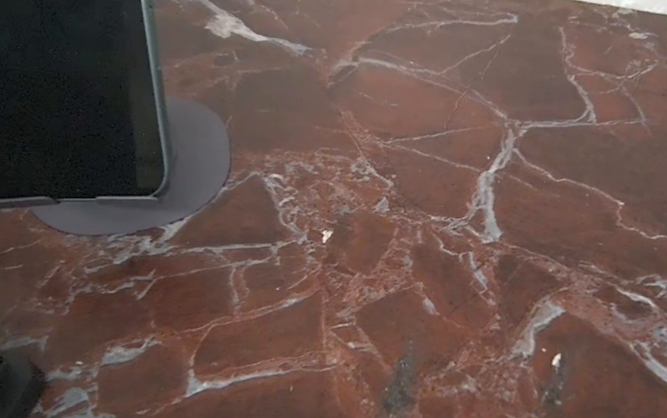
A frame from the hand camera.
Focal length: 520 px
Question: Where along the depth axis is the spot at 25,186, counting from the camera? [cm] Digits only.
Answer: 19.5

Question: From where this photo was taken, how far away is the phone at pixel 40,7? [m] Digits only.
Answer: 0.175

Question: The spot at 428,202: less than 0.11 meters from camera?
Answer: no

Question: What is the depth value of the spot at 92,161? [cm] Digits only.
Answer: 19.2

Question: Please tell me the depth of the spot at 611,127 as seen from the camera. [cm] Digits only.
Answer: 26.8

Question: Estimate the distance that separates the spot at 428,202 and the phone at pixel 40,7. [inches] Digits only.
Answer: 6.0

